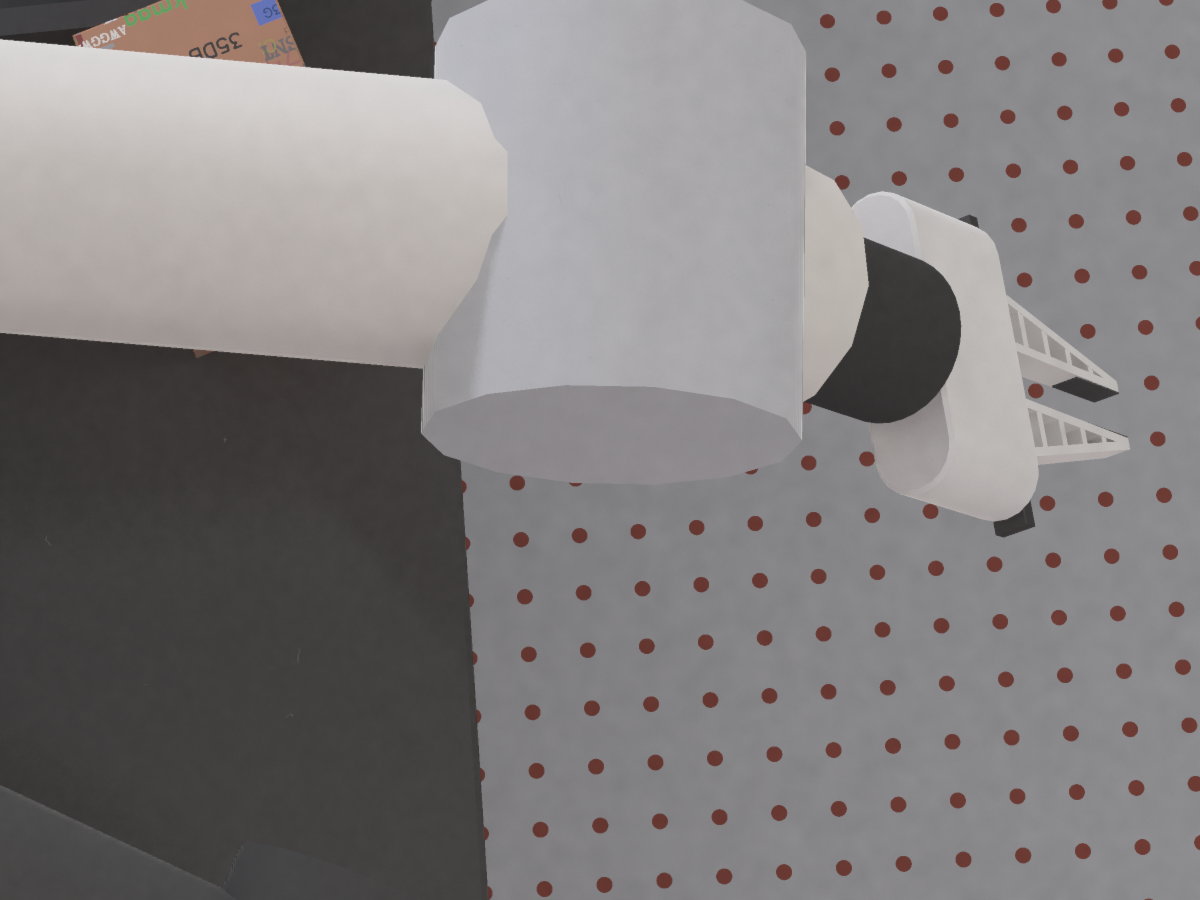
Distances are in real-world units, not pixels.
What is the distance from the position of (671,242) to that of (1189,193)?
1.46m

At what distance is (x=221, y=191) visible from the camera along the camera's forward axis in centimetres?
112.9

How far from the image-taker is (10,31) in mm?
1497

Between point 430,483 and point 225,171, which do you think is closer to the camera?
point 225,171

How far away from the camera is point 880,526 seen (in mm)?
2487

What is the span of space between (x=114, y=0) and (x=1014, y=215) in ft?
3.70

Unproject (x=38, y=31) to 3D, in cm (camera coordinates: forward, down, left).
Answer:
(149.7, -15.5, 20.8)

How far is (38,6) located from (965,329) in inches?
15.73

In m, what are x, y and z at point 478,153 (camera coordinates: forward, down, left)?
(1.139, -0.083, 0.034)

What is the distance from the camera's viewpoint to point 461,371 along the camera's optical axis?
1136 millimetres

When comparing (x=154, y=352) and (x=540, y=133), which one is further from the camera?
(x=154, y=352)

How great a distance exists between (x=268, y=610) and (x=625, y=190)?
475mm

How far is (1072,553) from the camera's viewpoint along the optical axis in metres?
2.48

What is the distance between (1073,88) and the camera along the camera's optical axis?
8.400 ft

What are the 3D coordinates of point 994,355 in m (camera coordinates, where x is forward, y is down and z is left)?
(1.316, -0.031, -0.128)

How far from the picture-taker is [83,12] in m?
1.50

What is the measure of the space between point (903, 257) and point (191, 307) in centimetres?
24.8

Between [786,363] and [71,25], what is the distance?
1.480ft

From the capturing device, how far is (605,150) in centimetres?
113.1

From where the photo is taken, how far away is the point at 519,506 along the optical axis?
249.0 centimetres
